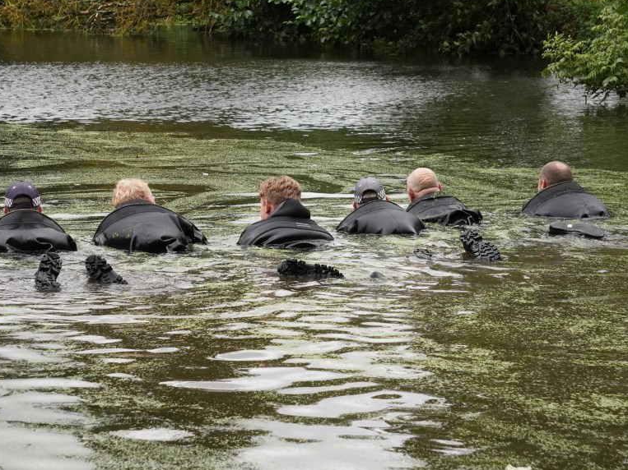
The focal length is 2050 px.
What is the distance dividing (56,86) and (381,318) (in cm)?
3713

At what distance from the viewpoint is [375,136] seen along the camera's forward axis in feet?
119

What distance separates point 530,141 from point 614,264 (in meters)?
18.1

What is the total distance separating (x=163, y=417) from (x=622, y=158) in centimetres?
2335

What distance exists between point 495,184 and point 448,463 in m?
19.2

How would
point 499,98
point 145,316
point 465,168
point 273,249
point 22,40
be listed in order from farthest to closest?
point 22,40, point 499,98, point 465,168, point 273,249, point 145,316

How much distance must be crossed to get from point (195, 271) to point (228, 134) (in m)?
20.0

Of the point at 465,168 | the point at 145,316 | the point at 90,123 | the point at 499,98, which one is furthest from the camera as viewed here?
the point at 499,98

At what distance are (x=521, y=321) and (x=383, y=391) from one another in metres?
3.22

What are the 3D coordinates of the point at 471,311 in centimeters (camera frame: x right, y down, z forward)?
(105, 51, 1369)

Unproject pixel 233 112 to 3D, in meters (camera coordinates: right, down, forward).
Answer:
(-1.68, -2.56, 42.62)

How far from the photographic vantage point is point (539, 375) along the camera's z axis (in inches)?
416

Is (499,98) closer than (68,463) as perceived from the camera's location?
No

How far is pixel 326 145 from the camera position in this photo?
34346mm

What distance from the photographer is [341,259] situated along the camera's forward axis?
1786 cm

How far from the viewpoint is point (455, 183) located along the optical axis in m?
27.7

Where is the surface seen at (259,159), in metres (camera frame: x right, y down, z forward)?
(-0.82, -1.14, 31.14)

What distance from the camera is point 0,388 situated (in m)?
10.00

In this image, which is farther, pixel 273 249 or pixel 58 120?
pixel 58 120

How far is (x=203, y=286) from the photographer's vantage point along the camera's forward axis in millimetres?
15656

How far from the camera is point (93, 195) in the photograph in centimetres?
2534

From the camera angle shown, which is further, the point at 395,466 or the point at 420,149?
the point at 420,149

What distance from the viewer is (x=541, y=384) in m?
10.3
